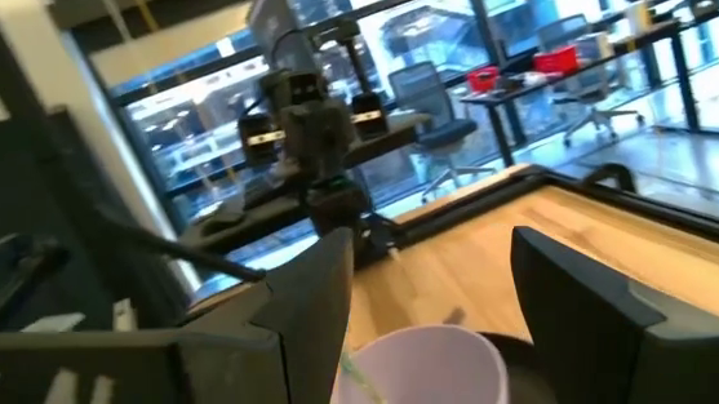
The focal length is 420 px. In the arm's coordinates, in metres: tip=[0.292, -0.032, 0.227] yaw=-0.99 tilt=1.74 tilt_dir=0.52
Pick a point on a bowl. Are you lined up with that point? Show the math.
Bowl: at (427, 365)
Where the gripper would land if lowered straight down: below the image
Gap right in the image ≈ -0.048 m
Gap up in the image ≈ 0.212 m
Image right, in the arm's axes = (cos(yaw), sin(yaw)) = (cos(-0.99), sin(-0.99)) = (0.549, -0.836)
Image up, in the arm's axes = (-sin(yaw), cos(yaw)) = (0.836, 0.549)
Move = gap right × image right + gap up × image up = -0.048 × (0.549, -0.836) + 0.212 × (0.836, 0.549) = (0.151, 0.157) m
New position = tip + move = (0.292, -0.032) + (0.151, 0.157) = (0.443, 0.125) m
Distance to move = √(0.151² + 0.157²) = 0.218 m
Lined up (within 0.02 m)? 0.218 ≥ 0.02, so no
